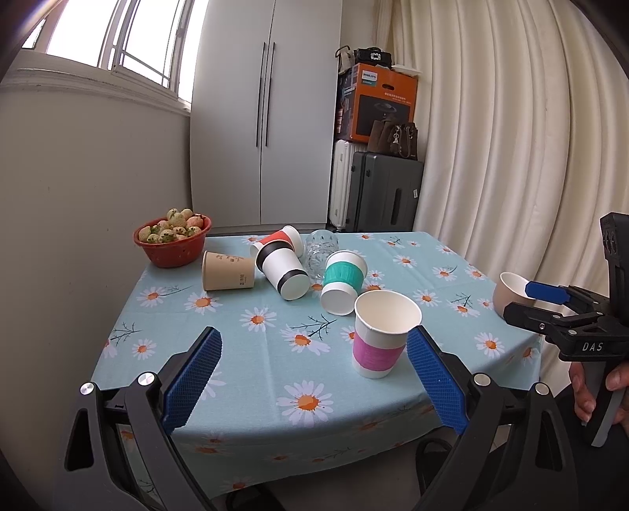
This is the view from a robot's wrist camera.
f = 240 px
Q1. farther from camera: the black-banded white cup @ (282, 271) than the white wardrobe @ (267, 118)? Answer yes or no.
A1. No

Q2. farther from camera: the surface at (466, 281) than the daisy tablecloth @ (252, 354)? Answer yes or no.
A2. Yes

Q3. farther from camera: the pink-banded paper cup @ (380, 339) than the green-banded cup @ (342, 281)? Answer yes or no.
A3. No

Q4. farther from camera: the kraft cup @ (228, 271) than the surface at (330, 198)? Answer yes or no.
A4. No

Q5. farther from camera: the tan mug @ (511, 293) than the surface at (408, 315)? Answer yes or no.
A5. Yes

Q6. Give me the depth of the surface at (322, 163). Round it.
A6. 163 cm

